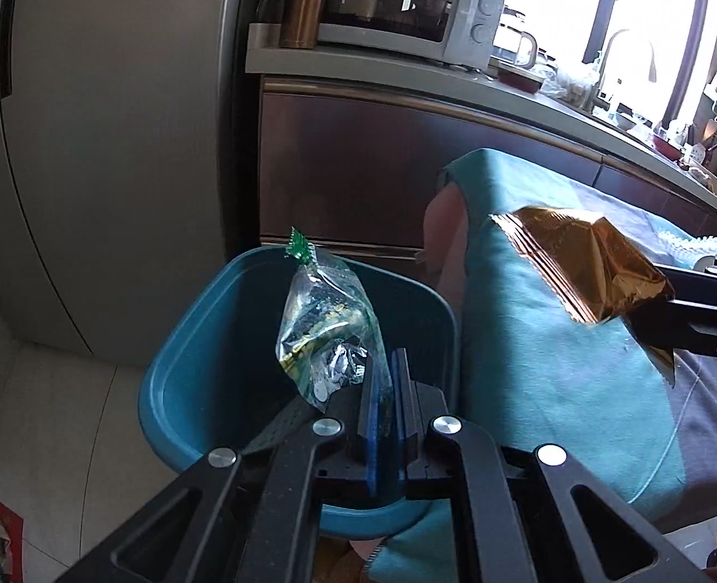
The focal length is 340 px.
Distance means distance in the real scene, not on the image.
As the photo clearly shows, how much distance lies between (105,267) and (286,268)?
0.56 metres

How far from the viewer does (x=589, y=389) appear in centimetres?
15.2

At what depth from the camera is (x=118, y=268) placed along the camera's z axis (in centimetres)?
57.4

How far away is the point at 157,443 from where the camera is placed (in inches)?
5.84

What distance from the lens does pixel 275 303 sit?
0.30 metres

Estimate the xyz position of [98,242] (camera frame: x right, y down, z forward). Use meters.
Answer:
(-0.528, -0.088, 0.526)

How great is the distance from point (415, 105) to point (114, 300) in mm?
755

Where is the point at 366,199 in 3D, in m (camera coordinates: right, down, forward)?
(0.014, -0.176, 0.630)

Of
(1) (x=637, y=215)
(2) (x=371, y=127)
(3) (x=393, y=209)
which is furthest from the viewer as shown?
(3) (x=393, y=209)

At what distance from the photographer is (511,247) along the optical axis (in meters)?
0.24

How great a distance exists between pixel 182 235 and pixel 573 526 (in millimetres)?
630

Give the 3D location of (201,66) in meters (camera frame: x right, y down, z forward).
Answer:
(-0.223, -0.302, 0.353)

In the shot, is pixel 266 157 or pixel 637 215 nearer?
pixel 637 215

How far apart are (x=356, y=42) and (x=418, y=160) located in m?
0.31

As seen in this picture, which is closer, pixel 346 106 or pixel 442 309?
pixel 442 309

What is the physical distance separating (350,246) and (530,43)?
83.6 cm

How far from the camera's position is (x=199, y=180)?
1.562 ft

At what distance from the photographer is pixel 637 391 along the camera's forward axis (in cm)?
15.4

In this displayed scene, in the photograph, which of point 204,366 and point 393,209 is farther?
point 393,209

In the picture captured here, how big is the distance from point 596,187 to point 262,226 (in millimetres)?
760

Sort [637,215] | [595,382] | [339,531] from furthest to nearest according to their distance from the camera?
[637,215], [595,382], [339,531]

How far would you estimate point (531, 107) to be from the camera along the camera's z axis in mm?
501

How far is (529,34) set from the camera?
69.6 centimetres
